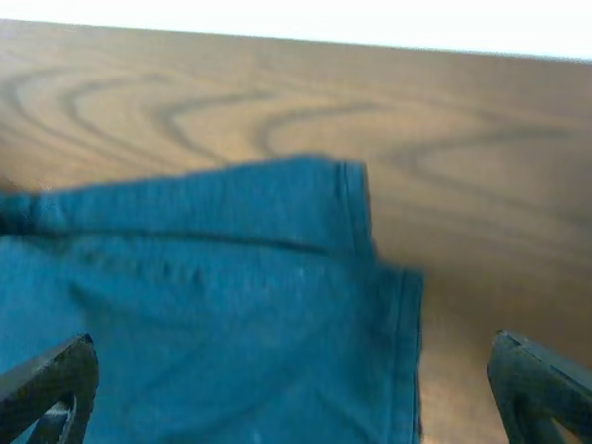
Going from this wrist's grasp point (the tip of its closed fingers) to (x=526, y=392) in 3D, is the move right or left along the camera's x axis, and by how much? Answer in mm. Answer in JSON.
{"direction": "right", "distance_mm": 47}

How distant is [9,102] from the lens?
0.384 metres

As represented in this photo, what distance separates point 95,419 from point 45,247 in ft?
0.423

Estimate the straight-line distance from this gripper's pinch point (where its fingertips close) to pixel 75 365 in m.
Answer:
0.048

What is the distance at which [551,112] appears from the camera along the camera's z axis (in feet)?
0.845

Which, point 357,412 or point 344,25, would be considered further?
point 344,25

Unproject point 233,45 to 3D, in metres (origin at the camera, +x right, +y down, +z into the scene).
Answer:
(-0.055, -0.156, 0.350)

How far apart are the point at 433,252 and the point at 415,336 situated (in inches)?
1.97

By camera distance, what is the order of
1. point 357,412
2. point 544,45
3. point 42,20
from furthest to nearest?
point 42,20
point 544,45
point 357,412

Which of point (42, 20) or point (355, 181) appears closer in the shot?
point (355, 181)

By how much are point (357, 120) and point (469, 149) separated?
3.07 inches

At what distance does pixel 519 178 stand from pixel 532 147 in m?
0.024

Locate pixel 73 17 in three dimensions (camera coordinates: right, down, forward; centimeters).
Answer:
(-23.6, -21.6, 41.5)

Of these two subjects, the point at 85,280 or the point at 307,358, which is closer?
the point at 307,358

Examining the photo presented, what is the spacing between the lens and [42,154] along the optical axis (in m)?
0.342

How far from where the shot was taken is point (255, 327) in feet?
0.775

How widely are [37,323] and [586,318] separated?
32.7cm

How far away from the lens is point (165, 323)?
24.7cm

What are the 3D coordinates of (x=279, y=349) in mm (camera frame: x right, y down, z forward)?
(-9, 73, 228)

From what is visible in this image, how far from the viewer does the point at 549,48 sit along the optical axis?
0.864 ft

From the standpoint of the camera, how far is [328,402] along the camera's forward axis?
210 mm

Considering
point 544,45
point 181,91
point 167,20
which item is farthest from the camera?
point 167,20

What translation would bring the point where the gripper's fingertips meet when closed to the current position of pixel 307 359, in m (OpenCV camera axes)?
(0.008, 0.042, 0.127)

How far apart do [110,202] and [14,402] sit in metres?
0.254

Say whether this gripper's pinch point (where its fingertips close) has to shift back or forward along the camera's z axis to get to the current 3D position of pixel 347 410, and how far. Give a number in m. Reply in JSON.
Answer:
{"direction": "forward", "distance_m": 0.112}

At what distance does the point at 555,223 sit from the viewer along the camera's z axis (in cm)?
22.7

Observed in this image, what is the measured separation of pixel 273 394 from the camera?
0.218 metres
